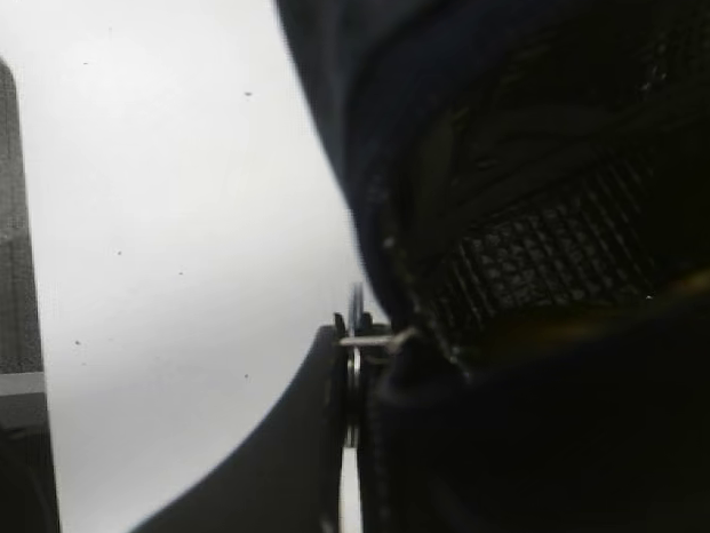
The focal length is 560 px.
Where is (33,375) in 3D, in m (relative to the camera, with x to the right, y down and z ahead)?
(-0.104, 0.035, 0.186)

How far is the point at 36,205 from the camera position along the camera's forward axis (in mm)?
212

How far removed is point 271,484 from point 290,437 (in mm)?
11

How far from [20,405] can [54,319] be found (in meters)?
0.029

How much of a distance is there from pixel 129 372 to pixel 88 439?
2.2 cm

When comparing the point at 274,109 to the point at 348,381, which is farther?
the point at 274,109

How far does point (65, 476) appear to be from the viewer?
0.172 m

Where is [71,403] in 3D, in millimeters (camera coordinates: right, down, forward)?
(-89, 43, 180)

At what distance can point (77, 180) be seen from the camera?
21.4 centimetres

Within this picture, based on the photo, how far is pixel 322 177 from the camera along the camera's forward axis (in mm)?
196

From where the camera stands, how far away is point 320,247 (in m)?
0.186

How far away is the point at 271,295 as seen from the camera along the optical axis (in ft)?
0.599

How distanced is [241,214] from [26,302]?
79 mm

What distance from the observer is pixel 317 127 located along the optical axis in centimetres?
20.5

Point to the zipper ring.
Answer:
(355, 352)

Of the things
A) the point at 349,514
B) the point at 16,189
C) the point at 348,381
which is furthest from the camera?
the point at 16,189

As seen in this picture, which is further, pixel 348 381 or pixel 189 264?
pixel 189 264

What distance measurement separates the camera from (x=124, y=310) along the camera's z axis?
18.9cm
